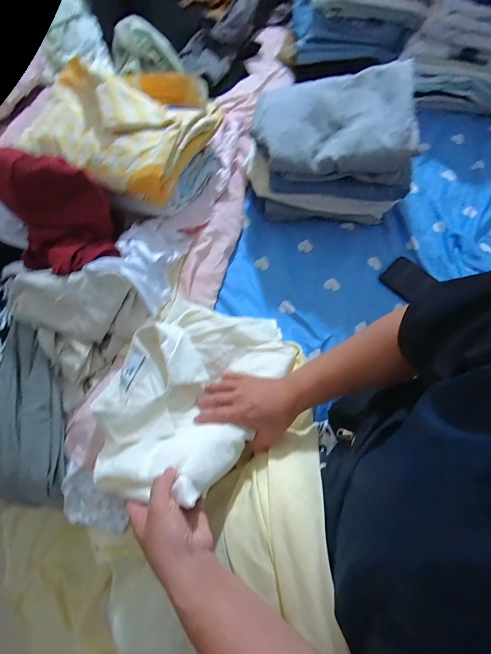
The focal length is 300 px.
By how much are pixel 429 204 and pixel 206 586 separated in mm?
802

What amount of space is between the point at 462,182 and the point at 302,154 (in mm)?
458

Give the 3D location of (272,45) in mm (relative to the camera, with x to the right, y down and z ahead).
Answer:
(75, -785, 849)

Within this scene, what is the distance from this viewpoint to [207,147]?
66.5cm

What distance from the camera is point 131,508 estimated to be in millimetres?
361

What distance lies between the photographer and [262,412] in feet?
1.310

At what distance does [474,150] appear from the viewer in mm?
764

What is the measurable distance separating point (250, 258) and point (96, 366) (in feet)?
1.152

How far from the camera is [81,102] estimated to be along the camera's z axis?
21.76 inches

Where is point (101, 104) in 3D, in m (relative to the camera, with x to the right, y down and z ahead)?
(-0.242, -0.374, 0.512)

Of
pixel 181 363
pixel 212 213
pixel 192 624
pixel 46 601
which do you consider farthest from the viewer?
pixel 46 601

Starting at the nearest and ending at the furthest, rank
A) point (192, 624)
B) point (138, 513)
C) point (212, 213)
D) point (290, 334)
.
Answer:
1. point (192, 624)
2. point (138, 513)
3. point (290, 334)
4. point (212, 213)

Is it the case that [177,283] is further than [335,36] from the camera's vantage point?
No

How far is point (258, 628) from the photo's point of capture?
0.257m

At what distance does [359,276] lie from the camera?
0.625 meters

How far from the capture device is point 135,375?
18.29 inches

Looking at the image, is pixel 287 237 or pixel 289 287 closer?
pixel 289 287

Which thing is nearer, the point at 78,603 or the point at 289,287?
the point at 289,287

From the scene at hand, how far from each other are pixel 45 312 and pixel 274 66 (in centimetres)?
87.8

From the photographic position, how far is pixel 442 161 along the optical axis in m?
0.734

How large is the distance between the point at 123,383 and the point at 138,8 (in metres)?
1.087

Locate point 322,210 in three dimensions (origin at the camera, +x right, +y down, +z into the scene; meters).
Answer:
(0.162, -0.246, 0.640)

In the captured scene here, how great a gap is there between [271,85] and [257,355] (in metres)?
0.774
